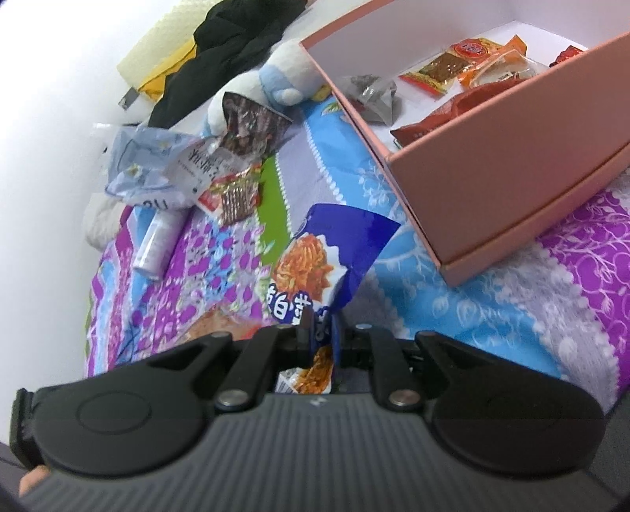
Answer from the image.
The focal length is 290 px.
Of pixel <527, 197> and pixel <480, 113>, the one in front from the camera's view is pixel <480, 113>.
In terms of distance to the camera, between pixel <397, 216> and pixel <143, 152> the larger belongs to pixel <143, 152>.
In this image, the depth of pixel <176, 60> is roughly 131.5 centimetres.
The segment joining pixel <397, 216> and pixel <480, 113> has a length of 14.8 centimetres.
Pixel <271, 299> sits 14.7 centimetres from the camera.
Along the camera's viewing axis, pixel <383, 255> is 22.4 centimetres out.
